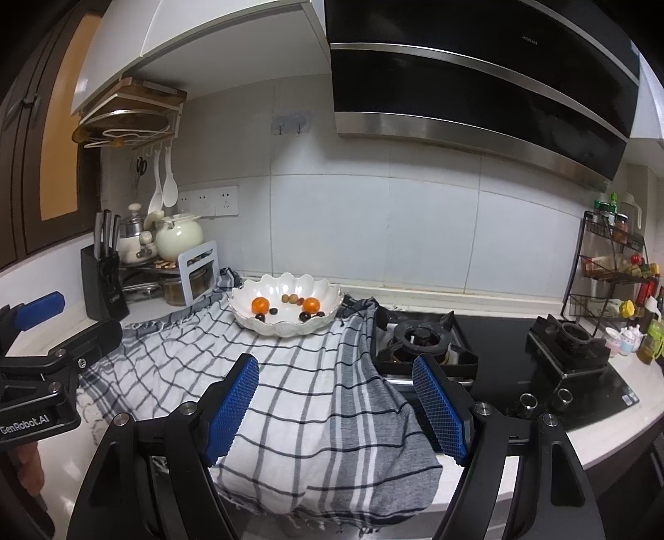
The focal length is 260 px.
> Tell me how far into the scene point (481, 441) sits, measured from the camera.
~0.059m
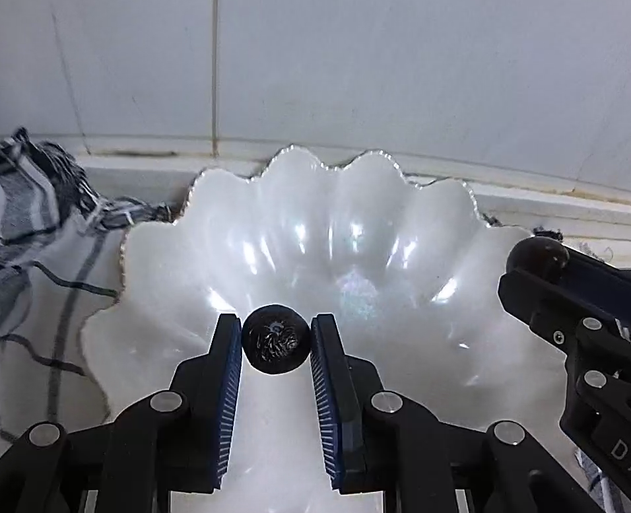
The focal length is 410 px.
> Tell me how far into the scene point (223, 114) sits, measured from the camera.
~0.272m
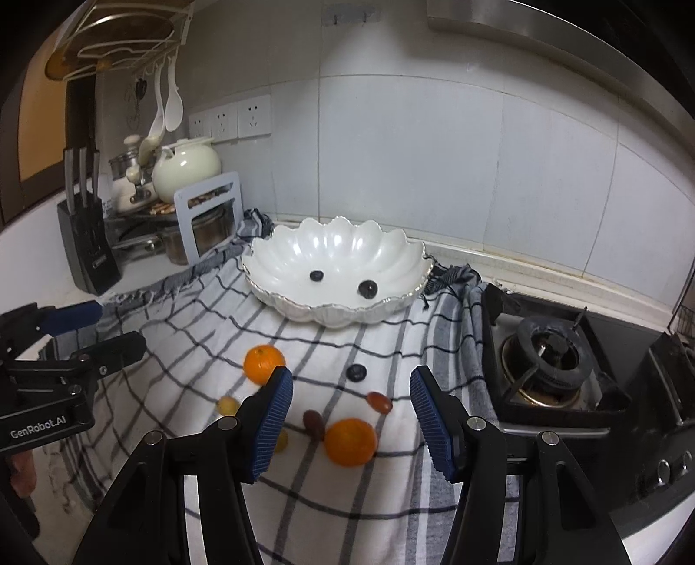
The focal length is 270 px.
> Tell me how far into the scene point (365, 201) sits, measured from the camera.
~0.507m
